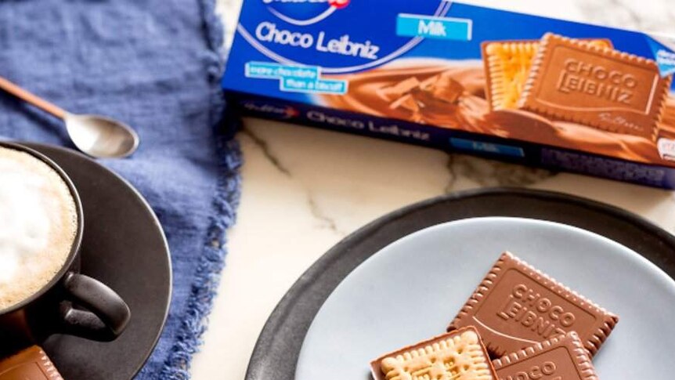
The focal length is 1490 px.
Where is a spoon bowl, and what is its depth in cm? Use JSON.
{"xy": [101, 135], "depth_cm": 76.3}
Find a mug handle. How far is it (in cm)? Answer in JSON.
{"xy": [97, 311], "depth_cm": 64.0}
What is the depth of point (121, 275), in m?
0.692
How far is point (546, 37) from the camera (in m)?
0.735
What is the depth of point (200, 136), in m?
0.767
